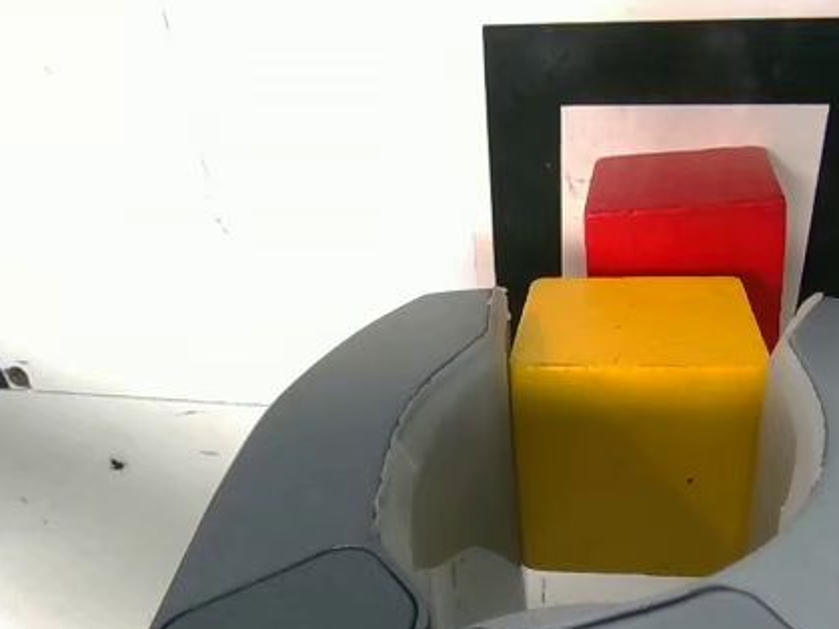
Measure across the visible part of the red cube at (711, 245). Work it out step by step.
Actual size ≈ 4.0 cm
Endpoints: (583, 245), (785, 245)
Size in the image = 785 - 583 = 202 px
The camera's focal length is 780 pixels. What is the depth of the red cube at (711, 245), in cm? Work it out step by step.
Distance = focal length * actual size / size in the image = 780 * 4.0 / 202 = 15.4 cm
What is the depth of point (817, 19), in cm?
16.8
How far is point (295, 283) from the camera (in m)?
0.22
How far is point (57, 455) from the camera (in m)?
0.28
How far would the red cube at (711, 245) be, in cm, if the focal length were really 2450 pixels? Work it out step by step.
Distance = focal length * actual size / size in the image = 2450 * 4.0 / 202 = 48.5 cm
